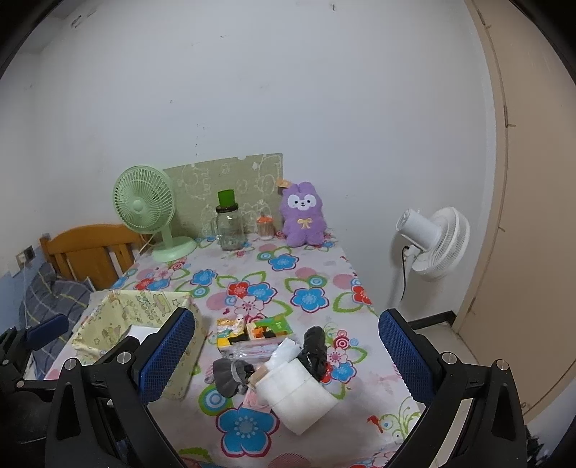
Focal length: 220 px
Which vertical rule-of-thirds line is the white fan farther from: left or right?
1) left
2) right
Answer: 1
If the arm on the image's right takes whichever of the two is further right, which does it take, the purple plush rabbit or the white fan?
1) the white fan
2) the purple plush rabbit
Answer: 1
